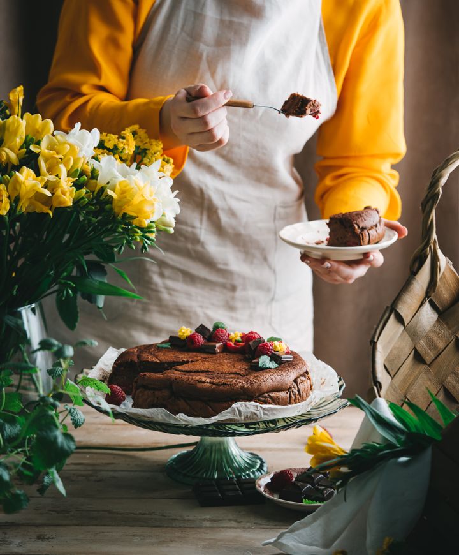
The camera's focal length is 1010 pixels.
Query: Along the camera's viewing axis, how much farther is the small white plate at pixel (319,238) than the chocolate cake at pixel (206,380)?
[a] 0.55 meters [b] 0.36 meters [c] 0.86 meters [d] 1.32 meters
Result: b
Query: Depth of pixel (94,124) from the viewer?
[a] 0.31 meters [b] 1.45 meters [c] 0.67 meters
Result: b
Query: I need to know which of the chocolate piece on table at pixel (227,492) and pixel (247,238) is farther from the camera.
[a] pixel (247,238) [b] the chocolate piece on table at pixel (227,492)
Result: a
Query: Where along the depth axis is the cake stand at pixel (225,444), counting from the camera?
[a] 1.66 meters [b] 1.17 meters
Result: b
